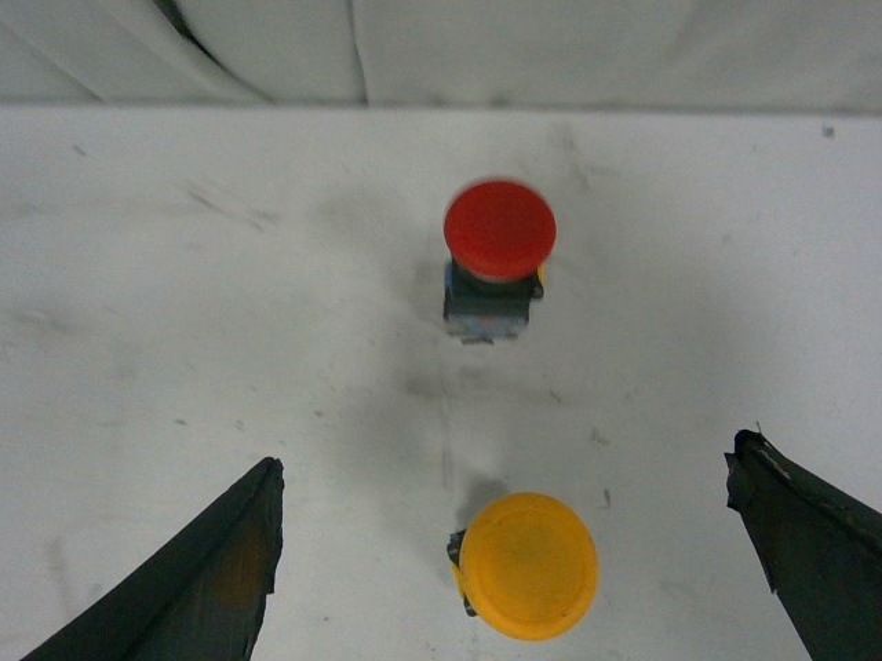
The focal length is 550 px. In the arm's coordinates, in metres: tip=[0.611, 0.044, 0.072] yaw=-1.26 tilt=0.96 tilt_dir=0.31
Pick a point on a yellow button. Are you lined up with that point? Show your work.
Yellow button: pixel (528, 557)
Where the gripper would land if lowered vertically: (467, 509)
Gap right in the picture ≈ 0.017 m
Gap up in the picture ≈ -0.014 m
Picture right, in the arm's axes = (cos(yaw), sin(yaw)) = (cos(-1.26), sin(-1.26)) = (0.306, -0.952)
Picture up, in the arm's axes = (-sin(yaw), cos(yaw)) = (0.952, 0.306)
Move = gap right × picture right + gap up × picture up = 0.017 × (0.306, -0.952) + (-0.014) × (0.952, 0.306) = (-0.008, -0.020) m
Target = tip + move = (0.611, 0.044) + (-0.008, -0.020) = (0.603, 0.024) m
Length of the move = √((-0.008)² + (-0.020)²) = 0.022 m
Lined up (within 0.02 m)? 0.022 ≥ 0.02, so no
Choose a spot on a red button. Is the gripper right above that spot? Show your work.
Red button: pixel (500, 230)
Where the gripper would land if lowered vertically: (467, 509)
Gap right in the picture ≈ 0.011 m
Gap up in the picture ≈ 0.088 m
Picture right, in the arm's axes = (cos(yaw), sin(yaw)) = (cos(-1.26), sin(-1.26)) = (0.306, -0.952)
Picture up, in the arm's axes = (-sin(yaw), cos(yaw)) = (0.952, 0.306)
Move = gap right × picture right + gap up × picture up = 0.011 × (0.306, -0.952) + 0.088 × (0.952, 0.306) = (0.087, 0.016) m
Target = tip + move = (0.611, 0.044) + (0.087, 0.016) = (0.698, 0.060) m
Length of the move = √(0.087² + 0.016²) = 0.088 m
Lined up (within 0.02 m)? 0.088 ≥ 0.02, so no
